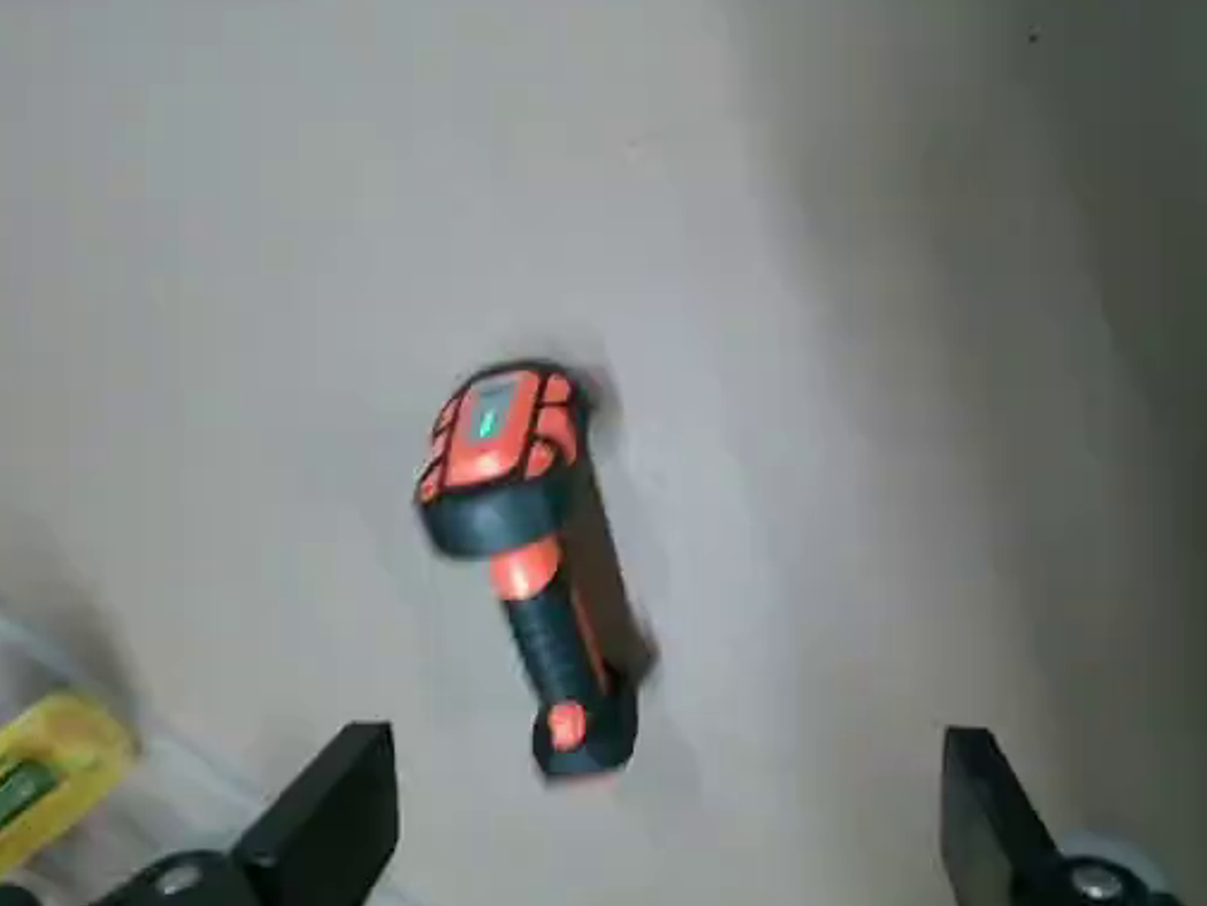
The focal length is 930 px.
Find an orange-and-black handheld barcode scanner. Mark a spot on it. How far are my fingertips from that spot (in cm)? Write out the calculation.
Where the fingertips would meet: at (675, 742), depth ≈ 15.6 cm
Orange-and-black handheld barcode scanner: at (498, 486), depth ≈ 38.6 cm
Ahead = object depth - fingertip depth = 38.6 - 15.6 = 23.0 cm
Right of the fingertips ≈ -8.6 cm
Down from the fingertips ≈ -3.2 cm
Total distance = sqrt(ahead^2 + right^2 + down^2) = sqrt(23.0^2 + (-8.6)^2 + (-3.2)^2) = 24.8 cm
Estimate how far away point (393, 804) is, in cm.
14.1
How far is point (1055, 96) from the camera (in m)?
0.428
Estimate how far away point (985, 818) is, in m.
0.111
